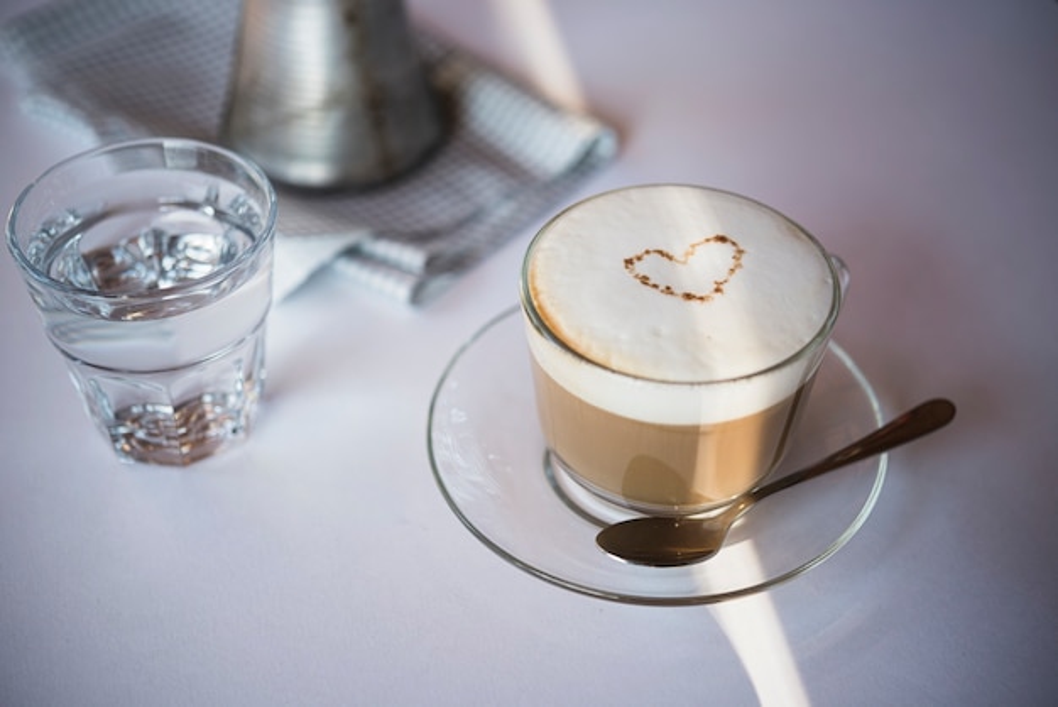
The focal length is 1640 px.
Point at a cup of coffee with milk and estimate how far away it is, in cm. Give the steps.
Location: (673, 340)
Endpoints: (622, 506), (720, 191)
Size in pixels = √((720 − 622)² + (506 − 191)²) = 330 px
True size ≈ 9.4 cm
Depth = focal length × true size ÷ size in pixels = 1640 × 9.4 ÷ 330 = 46.7 cm
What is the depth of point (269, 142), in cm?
62.4
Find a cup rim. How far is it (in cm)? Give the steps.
Location: (776, 366)
Endpoints: (519, 284), (844, 298)
Size in pixels = √((844 − 519)² + (298 − 284)²) = 325 px
True size ≈ 9.2 cm
Depth = focal length × true size ÷ size in pixels = 1640 × 9.2 ÷ 325 = 46.4 cm
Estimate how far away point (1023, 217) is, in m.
0.615
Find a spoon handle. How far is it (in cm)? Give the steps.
Location: (871, 443)
Endpoints: (746, 499), (954, 405)
Size in pixels = √((954 − 746)² + (499 − 405)²) = 228 px
True size ≈ 7.1 cm
Depth = focal length × true size ÷ size in pixels = 1640 × 7.1 ÷ 228 = 51.1 cm
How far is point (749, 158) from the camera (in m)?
0.648
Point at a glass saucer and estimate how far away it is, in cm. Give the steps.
Location: (570, 523)
Endpoints: (431, 455), (867, 516)
Size in pixels = √((867 − 431)² + (516 − 455)²) = 440 px
True size ≈ 13.2 cm
Depth = focal length × true size ÷ size in pixels = 1640 × 13.2 ÷ 440 = 49.2 cm
